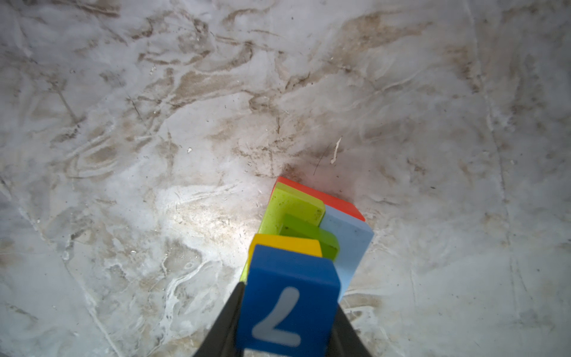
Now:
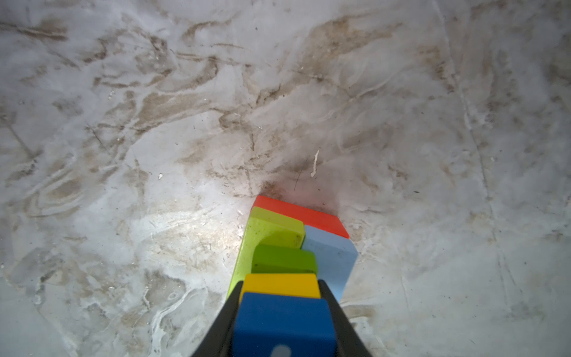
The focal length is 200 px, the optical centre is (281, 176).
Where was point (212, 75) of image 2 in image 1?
[247, 59]
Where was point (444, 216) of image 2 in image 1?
[459, 214]
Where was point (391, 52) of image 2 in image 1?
[419, 49]
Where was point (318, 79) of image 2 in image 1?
[347, 70]
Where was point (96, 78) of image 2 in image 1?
[141, 54]
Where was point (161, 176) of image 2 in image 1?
[190, 150]
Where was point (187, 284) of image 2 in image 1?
[203, 255]
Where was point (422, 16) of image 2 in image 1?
[453, 16]
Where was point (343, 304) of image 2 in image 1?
[350, 292]
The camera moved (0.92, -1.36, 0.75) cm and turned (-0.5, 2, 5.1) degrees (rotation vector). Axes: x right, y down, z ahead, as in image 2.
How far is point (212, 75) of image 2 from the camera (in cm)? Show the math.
Same point in image 1: (247, 59)
Lens distortion: small, but non-square pixels can throw off triangulation
Depth ≈ 13.1 cm
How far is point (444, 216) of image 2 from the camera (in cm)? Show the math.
Same point in image 1: (459, 214)
Lens distortion: small
Without the rotation = (459, 214) rotated by (0.5, -2, -5.1) degrees = (449, 196)
Parallax in y = 196 − 216 = -20 px
Pixels from centre = 196 − 176 = 20 px
Depth = (focal length × move down − pixels from centre × move ahead) ÷ parallax = (200 × (-1.36) − 20 × 0.75) ÷ (-20) = (-272 − 15) ÷ (-20) = -287 ÷ (-20) = 14.3 cm
